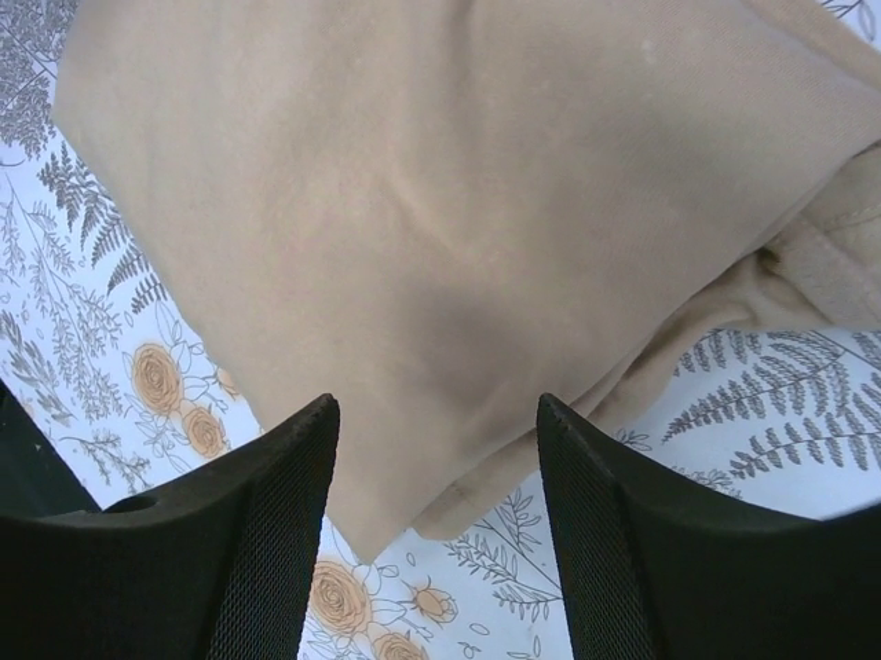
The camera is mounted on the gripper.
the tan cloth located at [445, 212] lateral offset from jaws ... Right by 0.1 in.
